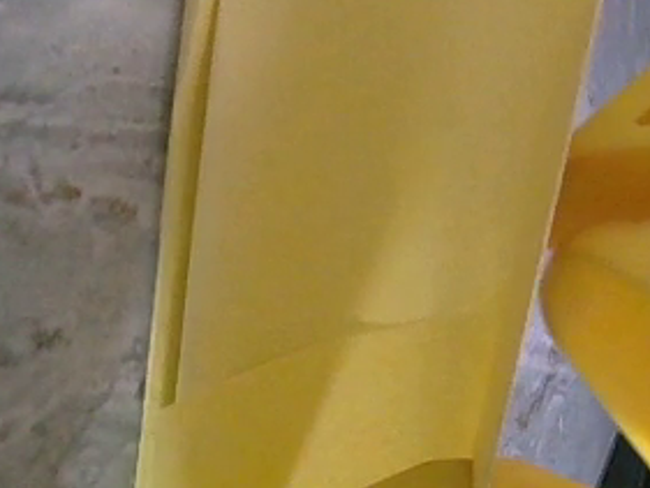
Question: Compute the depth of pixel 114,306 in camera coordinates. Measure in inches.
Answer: 3.0in

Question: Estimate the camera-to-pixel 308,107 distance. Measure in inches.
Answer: 3.5in

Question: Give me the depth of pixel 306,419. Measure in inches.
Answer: 3.7in

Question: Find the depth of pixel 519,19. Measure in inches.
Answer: 4.4in

